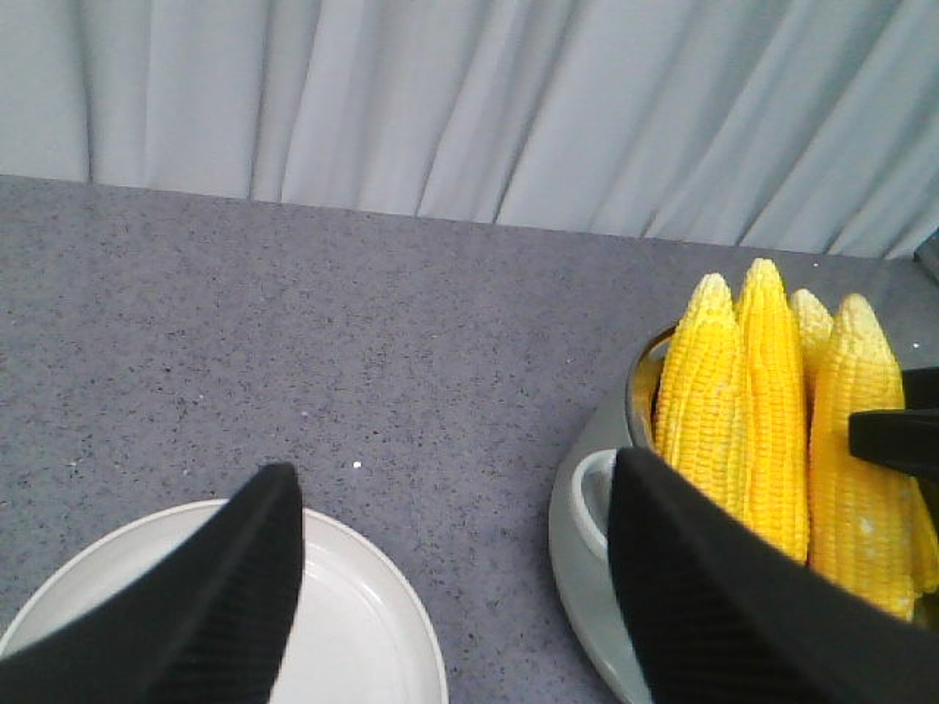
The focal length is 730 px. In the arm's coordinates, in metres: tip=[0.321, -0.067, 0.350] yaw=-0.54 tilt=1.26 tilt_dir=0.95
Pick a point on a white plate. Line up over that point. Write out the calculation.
White plate: at (363, 646)
Where the gripper would land: below the picture
Offset right in the picture ~ 0.029 m
Offset up in the picture ~ 0.106 m
Picture right, in the arm's axes = (cos(yaw), sin(yaw)) = (cos(-0.54), sin(-0.54)) = (0.858, -0.514)
Picture up, in the arm's axes = (-sin(yaw), cos(yaw)) = (0.514, 0.858)
Move = offset right * picture right + offset up * picture up = 0.029 * (0.858, -0.514) + 0.106 * (0.514, 0.858) = (0.079, 0.076) m
Goal = tip + move = (0.321, -0.067) + (0.079, 0.076) = (0.400, 0.009) m
Distance to move = sqrt(0.079**2 + 0.076**2) = 0.110 m
Lined up already (within 0.02 m)? 0.110 >= 0.02, so no
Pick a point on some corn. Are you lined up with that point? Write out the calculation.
Corn: at (778, 519)
Where the gripper would land: below the picture
Offset right in the picture ~ 0.227 m
Offset up in the picture ~ 0.155 m
Picture right, in the arm's axes = (cos(yaw), sin(yaw)) = (cos(-0.54), sin(-0.54)) = (0.858, -0.514)
Picture up, in the arm's axes = (-sin(yaw), cos(yaw)) = (0.514, 0.858)
Move = offset right * picture right + offset up * picture up = 0.227 * (0.858, -0.514) + 0.155 * (0.514, 0.858) = (0.274, 0.016) m
Goal = tip + move = (0.321, -0.067) + (0.274, 0.016) = (0.595, -0.051) m
Distance to move = sqrt(0.274**2 + 0.016**2) = 0.274 m
Lined up (within 0.02 m)? 0.274 >= 0.02, so no
